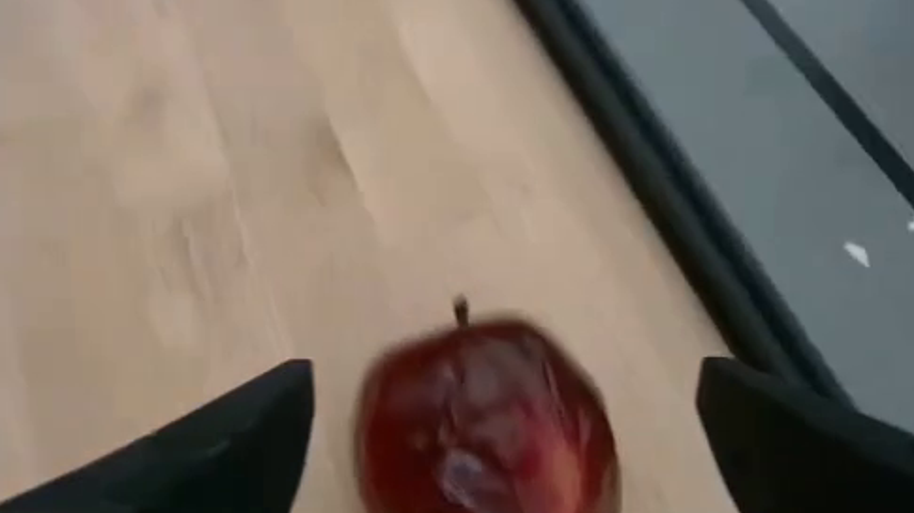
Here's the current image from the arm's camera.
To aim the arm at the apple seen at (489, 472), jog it 0.000 m left and 0.039 m down.
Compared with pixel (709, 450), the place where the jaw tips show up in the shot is higher.
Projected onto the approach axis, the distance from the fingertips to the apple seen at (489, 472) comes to 0.024 m.
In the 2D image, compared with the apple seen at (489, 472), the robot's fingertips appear higher.
